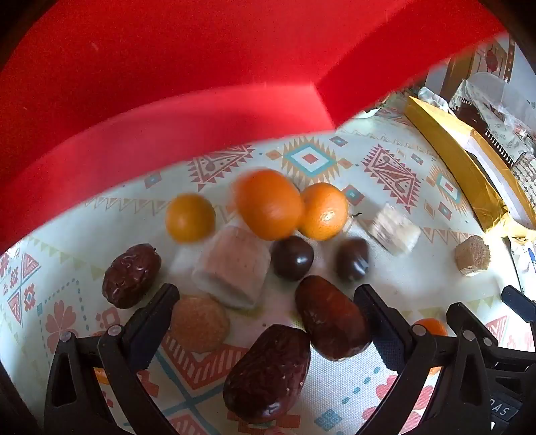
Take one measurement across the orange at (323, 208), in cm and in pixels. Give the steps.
Physical size ≈ 3.4 cm
Opposite edges: (321, 240), (326, 183)
Apparent size = √((326 − 321)² + (240 − 183)²) = 57 px
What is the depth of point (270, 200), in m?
0.10
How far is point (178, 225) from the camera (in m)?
0.12
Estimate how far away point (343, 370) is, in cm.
8.7
